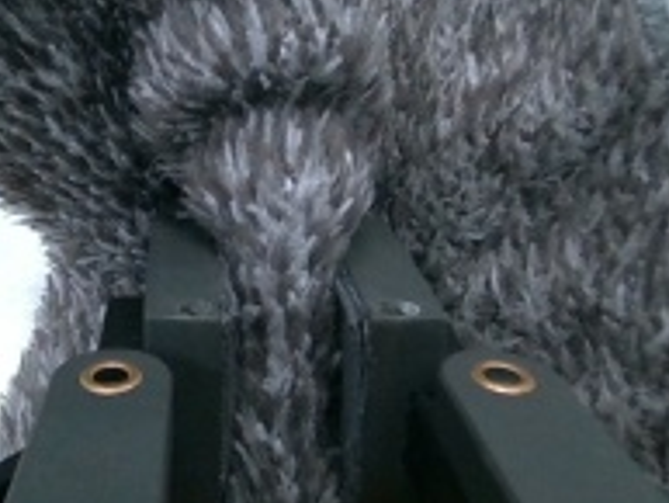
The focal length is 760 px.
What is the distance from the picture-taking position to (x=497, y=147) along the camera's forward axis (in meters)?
0.101

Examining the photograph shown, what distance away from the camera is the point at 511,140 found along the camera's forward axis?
0.333ft

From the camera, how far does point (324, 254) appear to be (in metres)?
0.084

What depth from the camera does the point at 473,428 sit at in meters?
0.068

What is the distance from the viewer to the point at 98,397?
6.4 cm

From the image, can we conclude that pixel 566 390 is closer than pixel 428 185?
Yes

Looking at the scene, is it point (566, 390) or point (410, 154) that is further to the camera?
point (410, 154)

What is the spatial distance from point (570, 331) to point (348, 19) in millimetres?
51

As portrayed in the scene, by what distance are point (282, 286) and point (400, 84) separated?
3.2 cm

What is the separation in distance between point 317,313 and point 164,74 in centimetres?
3.1

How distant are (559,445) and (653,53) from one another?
0.056 m

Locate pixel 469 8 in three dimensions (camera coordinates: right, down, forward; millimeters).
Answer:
(17, -31, 99)

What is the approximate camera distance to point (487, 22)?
10.0 centimetres

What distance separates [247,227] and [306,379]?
0.017 meters

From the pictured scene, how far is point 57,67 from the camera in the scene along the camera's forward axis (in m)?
0.082

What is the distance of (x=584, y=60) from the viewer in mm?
102

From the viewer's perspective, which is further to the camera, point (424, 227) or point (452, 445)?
point (424, 227)

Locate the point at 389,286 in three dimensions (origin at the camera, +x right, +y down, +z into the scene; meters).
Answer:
(0.005, 0.004, 0.082)

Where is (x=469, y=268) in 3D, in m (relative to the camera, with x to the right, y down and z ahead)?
(0.018, 0.002, 0.106)

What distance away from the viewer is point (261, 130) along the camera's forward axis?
3.30 inches
